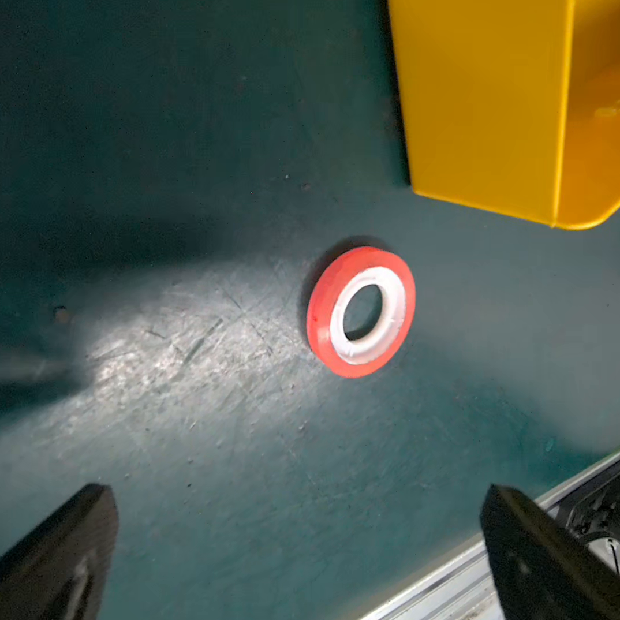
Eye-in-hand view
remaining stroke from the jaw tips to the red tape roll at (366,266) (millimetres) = 75
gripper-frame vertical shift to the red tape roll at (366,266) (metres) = up 0.029
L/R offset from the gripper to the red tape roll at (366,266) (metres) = right 0.025
